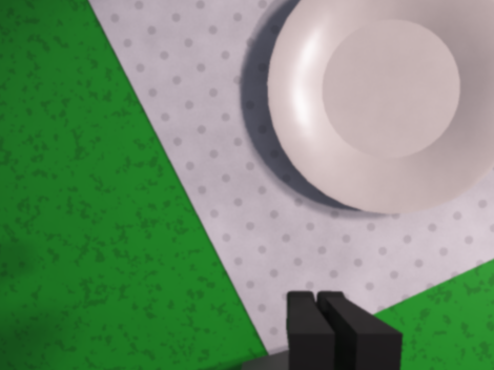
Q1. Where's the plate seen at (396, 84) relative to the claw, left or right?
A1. right

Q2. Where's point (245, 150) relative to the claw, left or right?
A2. left

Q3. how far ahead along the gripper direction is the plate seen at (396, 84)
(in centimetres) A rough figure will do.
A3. 14

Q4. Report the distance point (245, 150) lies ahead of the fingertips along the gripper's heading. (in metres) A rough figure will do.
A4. 0.14

